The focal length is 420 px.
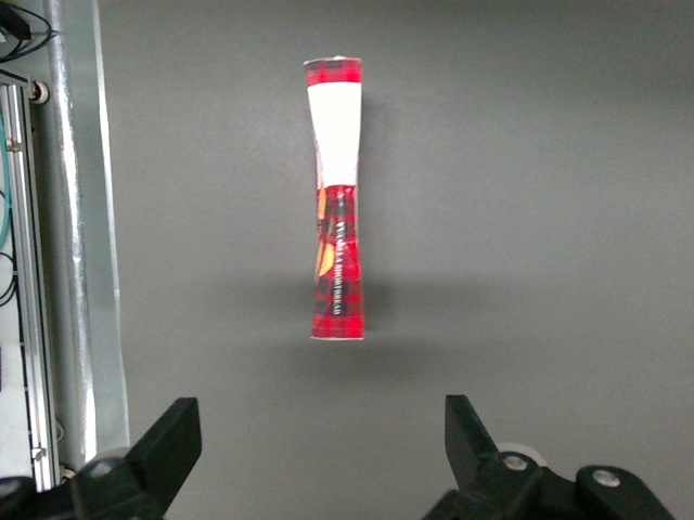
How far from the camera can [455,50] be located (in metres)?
0.394

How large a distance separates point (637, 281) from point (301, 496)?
414 mm

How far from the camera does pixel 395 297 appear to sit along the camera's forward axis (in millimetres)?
426

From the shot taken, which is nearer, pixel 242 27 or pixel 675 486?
pixel 242 27

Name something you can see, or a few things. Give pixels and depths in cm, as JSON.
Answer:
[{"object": "red cookie box", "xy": [334, 199], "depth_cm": 31.3}, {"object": "grey table", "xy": [521, 217], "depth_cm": 41.2}]

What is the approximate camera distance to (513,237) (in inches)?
16.32

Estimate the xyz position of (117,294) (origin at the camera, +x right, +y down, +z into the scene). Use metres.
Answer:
(-0.241, 0.030, 0.435)

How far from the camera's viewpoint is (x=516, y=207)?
0.411 meters

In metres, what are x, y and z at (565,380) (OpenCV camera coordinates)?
(0.220, 0.118, 0.427)

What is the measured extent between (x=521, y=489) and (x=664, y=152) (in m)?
0.430

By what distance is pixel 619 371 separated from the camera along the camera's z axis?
1.392 ft

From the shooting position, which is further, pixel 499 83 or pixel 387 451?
pixel 387 451

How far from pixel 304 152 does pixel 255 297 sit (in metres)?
0.154

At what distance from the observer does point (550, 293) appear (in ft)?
1.373

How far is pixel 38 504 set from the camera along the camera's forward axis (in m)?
0.098

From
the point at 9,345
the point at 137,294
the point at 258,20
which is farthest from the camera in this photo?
the point at 9,345

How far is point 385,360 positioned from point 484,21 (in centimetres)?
34.0

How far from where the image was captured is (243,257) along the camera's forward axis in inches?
16.80
